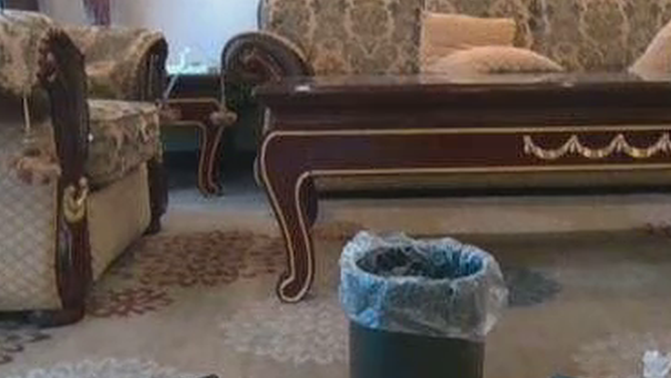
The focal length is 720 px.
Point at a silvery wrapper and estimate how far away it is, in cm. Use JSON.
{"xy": [403, 283], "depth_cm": 102.3}
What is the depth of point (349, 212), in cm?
268.4
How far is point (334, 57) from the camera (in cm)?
336.6
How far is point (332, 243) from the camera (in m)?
2.26
